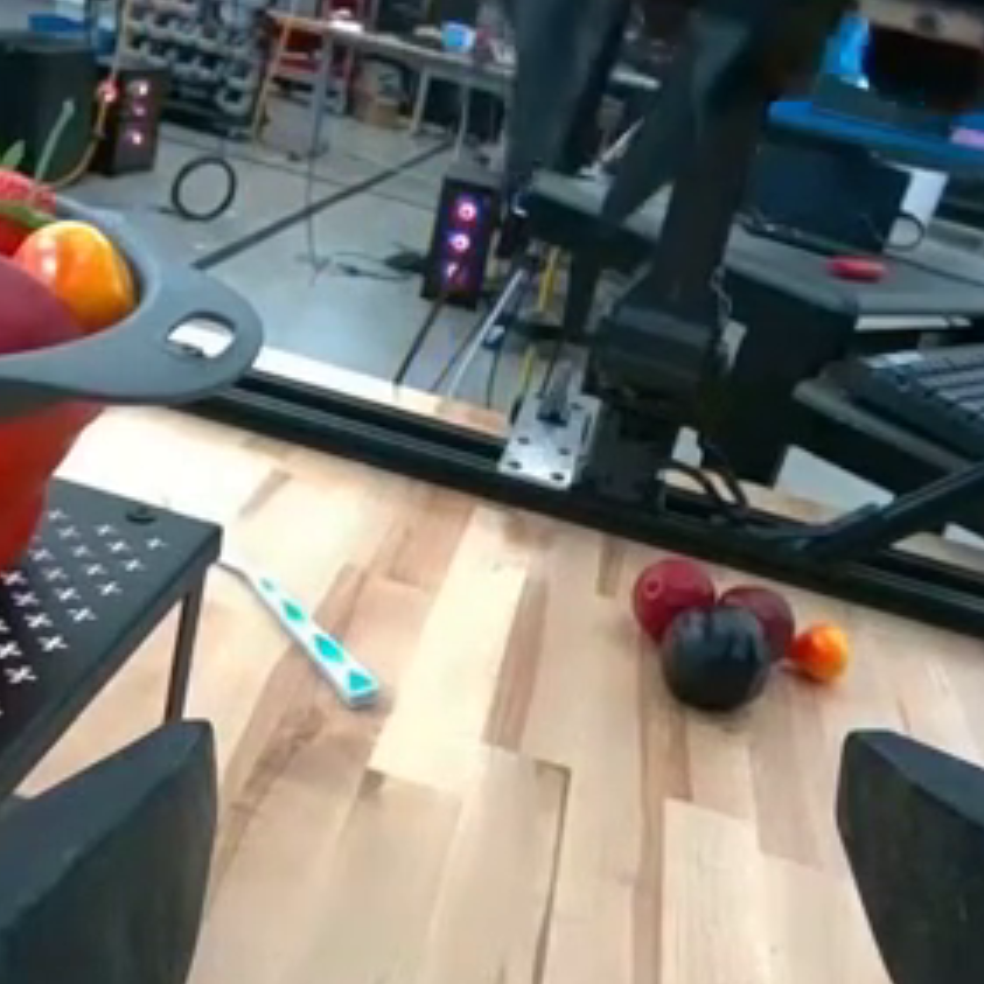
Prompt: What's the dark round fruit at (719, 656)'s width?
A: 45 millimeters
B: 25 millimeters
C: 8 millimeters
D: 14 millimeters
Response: A

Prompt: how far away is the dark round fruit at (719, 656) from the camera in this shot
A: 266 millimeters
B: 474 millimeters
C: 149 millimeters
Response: B

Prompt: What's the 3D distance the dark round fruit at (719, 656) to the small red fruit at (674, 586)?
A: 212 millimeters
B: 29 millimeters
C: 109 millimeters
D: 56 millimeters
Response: D

